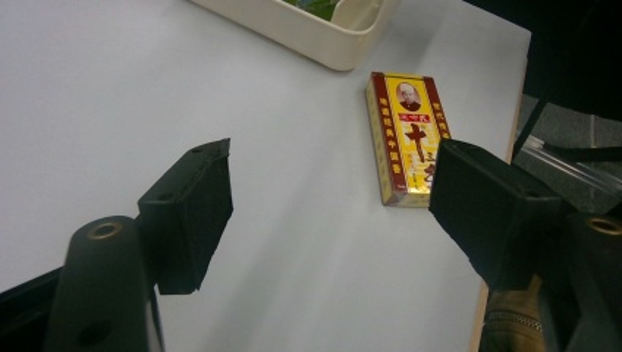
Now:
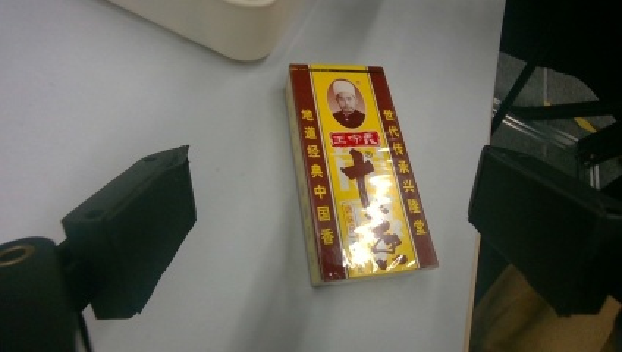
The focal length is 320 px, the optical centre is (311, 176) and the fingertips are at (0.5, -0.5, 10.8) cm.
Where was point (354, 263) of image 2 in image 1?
[412, 185]
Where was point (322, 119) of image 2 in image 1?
[392, 105]
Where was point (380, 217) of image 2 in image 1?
[429, 163]
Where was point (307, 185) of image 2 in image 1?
[383, 140]
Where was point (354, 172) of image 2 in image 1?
[413, 136]
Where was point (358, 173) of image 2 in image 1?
[416, 137]
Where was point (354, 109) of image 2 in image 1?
[413, 100]
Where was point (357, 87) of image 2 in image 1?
[415, 88]
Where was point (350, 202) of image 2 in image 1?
[410, 152]
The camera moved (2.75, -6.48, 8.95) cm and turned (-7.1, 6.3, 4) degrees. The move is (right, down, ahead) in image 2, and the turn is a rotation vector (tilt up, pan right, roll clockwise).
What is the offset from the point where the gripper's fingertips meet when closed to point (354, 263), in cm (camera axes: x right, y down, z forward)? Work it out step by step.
In image 1: (412, 185)
Lens distortion: small
Corrected for the turn = (412, 185) rotated by (7.1, -6.3, -4) degrees = (374, 140)
Parallax in y = 140 - 263 = -123 px
Pixels from centre = 140 - 176 = -36 px
Depth = (focal length × move down - pixels from centre × move ahead) / parallax = (320 × (-6.48) - (-36) × 8.95) / (-123) = (-2073.6 - (-322.2)) / (-123) = -1751.4 / (-123) = 14.2 cm
Right of the camera = (x - centre x) × depth / focal length = (354 - 311) × 14.2 / 320 = 1.9 cm
Down from the camera = (y - centre y) × depth / focal length = (263 - 176) × 14.2 / 320 = 3.9 cm
Offset = (right, down, depth) - fingertips = (1.9, 3.9, 14.2) - (0.5, -0.5, 10.8) = (1.4, 4.4, 3.4) cm
Would closing now pinch that exact spot? no
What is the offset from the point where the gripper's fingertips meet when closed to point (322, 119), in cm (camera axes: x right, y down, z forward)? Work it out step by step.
In image 1: (392, 105)
Lens distortion: small
Corrected for the turn = (392, 105) rotated by (7.1, -6.3, -4) degrees = (351, 60)
Parallax in y = 60 - 119 = -59 px
Pixels from centre = 60 - 176 = -116 px
Depth = (focal length × move down - pixels from centre × move ahead) / parallax = (320 × (-6.48) - (-116) × 8.95) / (-59) = (-2073.6 - (-1038.2)) / (-59) = -1035.4 / (-59) = 17.5 cm
Right of the camera = (x - centre x) × depth / focal length = (322 - 311) × 17.5 / 320 = 0.6 cm
Down from the camera = (y - centre y) × depth / focal length = (119 - 176) × 17.5 / 320 = -3.1 cm
Offset = (right, down, depth) - fingertips = (0.6, -3.1, 17.5) - (0.5, -0.5, 10.8) = (0.1, -2.6, 6.7) cm
Would closing now pinch that exact spot? no
